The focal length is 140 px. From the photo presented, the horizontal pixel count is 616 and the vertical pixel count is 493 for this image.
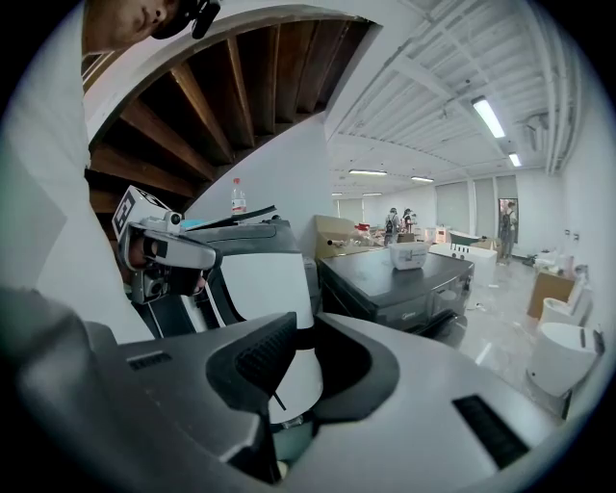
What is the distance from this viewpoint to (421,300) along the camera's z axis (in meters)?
0.338

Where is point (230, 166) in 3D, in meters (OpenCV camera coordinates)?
(-0.832, -0.816, 1.307)

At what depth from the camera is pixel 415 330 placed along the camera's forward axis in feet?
1.128

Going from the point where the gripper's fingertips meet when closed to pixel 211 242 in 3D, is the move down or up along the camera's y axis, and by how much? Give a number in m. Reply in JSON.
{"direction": "up", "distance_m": 0.057}

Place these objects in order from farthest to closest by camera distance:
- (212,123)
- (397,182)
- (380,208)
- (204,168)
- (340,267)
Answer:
(380,208), (397,182), (204,168), (212,123), (340,267)

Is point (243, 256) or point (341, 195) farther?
point (341, 195)

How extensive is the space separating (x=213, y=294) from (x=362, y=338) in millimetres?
344

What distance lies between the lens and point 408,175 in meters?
4.210

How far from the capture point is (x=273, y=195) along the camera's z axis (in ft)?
5.042

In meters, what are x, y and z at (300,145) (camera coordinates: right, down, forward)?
(-0.106, -1.164, 1.532)

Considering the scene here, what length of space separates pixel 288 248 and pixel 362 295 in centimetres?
25.0

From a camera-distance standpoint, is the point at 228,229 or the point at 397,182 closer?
the point at 228,229

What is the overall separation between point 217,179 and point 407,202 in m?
5.847

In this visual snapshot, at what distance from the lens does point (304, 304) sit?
0.463 meters

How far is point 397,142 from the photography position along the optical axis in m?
2.391

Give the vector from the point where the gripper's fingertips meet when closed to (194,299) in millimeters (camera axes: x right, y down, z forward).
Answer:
(-260, 78, 166)

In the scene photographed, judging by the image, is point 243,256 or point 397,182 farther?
point 397,182

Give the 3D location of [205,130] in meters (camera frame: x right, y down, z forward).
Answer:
(-0.703, -0.764, 0.700)

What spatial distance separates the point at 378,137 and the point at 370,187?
229.0cm

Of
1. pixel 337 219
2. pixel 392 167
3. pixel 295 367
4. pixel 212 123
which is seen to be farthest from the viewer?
pixel 392 167

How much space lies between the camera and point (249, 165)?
139.0cm

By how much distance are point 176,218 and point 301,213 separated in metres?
1.522

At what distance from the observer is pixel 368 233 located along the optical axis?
3.882 ft

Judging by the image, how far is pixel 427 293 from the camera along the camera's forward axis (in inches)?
13.33

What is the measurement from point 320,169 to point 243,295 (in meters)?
1.709

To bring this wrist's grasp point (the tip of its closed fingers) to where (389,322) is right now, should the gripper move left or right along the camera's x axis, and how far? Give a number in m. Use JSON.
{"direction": "right", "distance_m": 0.217}

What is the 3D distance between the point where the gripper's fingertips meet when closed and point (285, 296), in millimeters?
317
